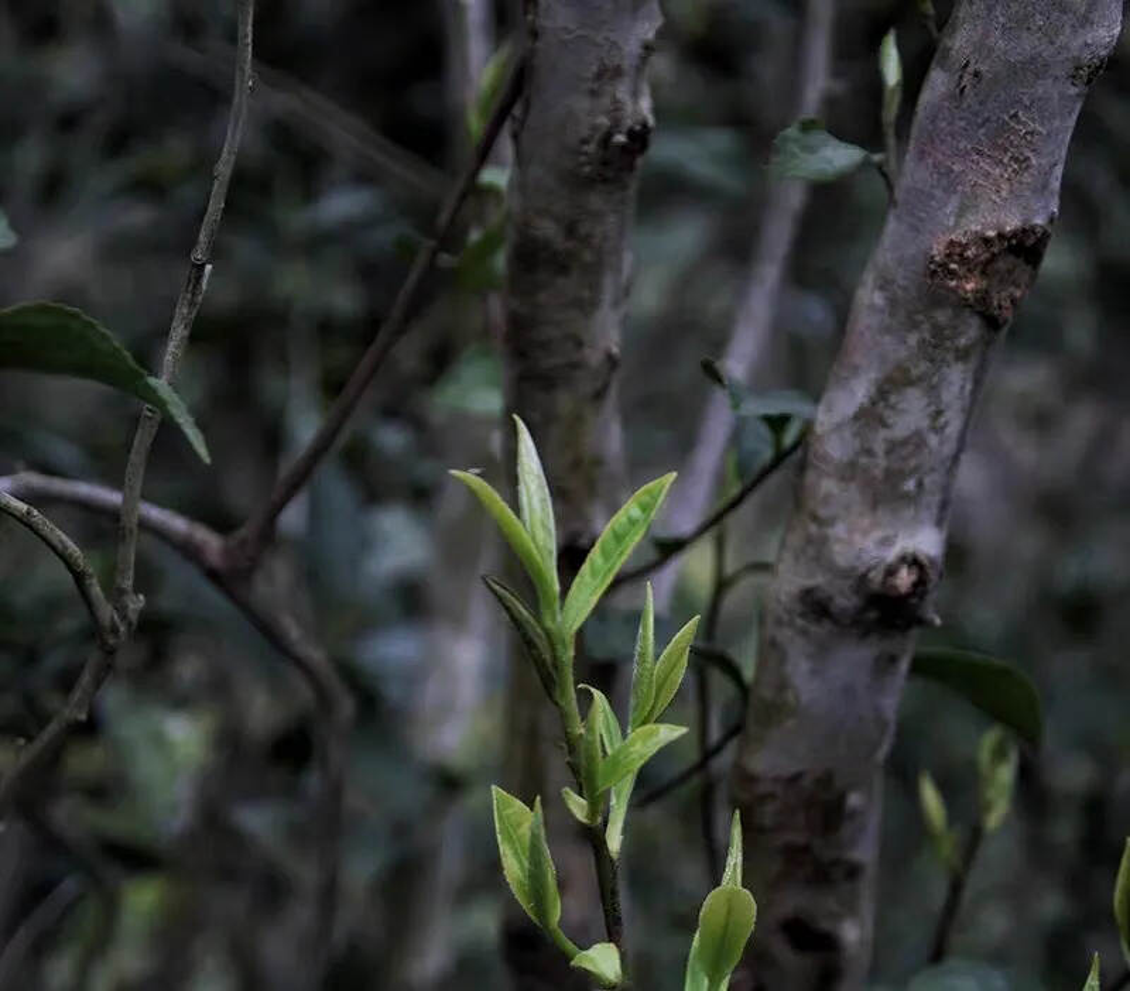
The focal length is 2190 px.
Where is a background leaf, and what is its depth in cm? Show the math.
Pixel: (986, 688)
Edge pixels: (918, 651), (1043, 720)
Size in the image = sqrt((1043 - 918)**2 + (720 - 651)**2) = 143 px
Physical size ~ 4.1 cm
Depth = focal length * physical size / size in the image = 2190 * 4.1 / 143 = 62.8 cm
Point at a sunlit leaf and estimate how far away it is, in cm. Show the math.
Pixel: (536, 501)
Edge pixels: (517, 417), (555, 595)
Size in the image = sqrt((555 - 517)**2 + (595 - 417)**2) = 182 px
Physical size ~ 4.1 cm
Depth = focal length * physical size / size in the image = 2190 * 4.1 / 182 = 49.3 cm
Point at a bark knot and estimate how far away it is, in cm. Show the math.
Pixel: (989, 268)
Edge pixels: (931, 284), (1045, 249)
Size in the image = sqrt((1045 - 931)**2 + (284 - 249)**2) = 119 px
Physical size ~ 3.0 cm
Depth = focal length * physical size / size in the image = 2190 * 3.0 / 119 = 55.2 cm
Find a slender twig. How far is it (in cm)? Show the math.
Pixel: (376, 346)
Edge pixels: (249, 566), (520, 58)
Size in the image = sqrt((520 - 249)**2 + (566 - 58)**2) = 576 px
Physical size ~ 16.6 cm
Depth = focal length * physical size / size in the image = 2190 * 16.6 / 576 = 63.1 cm
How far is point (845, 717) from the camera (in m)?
0.589
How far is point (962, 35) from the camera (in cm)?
53.4
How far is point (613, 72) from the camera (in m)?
0.572
